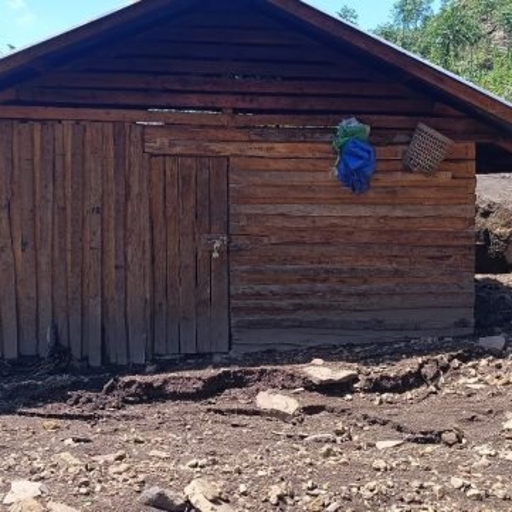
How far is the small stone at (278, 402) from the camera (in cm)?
670.3
